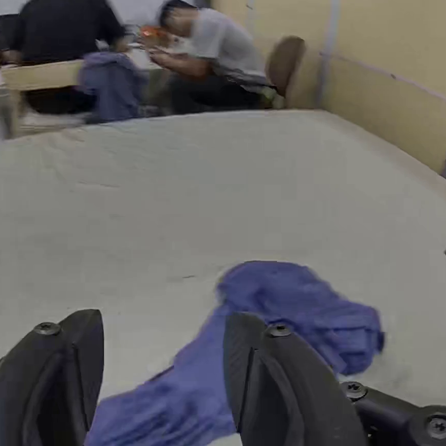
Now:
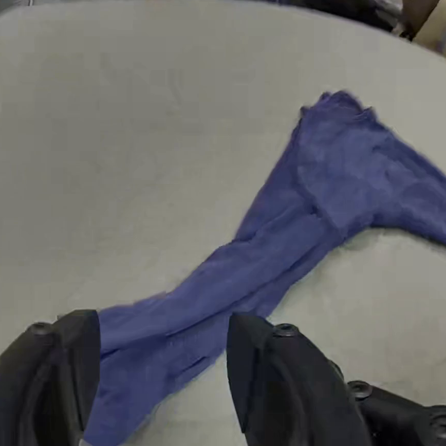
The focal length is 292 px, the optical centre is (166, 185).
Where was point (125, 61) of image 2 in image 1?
out of view
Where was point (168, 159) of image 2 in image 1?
out of view
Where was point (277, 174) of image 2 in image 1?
hidden
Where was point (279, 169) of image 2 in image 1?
hidden
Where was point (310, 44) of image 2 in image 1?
[135, 168]
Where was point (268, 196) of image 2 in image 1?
hidden
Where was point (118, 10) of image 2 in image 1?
out of view
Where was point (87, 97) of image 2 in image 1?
out of view
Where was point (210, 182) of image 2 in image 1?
out of view
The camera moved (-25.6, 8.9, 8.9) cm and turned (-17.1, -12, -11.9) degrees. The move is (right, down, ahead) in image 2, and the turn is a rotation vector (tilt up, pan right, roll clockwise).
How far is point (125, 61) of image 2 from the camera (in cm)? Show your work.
Match in image 1: out of view, so can't triangulate
Depth by eye ≈ 50.8 cm
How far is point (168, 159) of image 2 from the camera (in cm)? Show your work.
Match in image 1: out of view, so can't triangulate
Depth by eye ≈ 35.6 cm
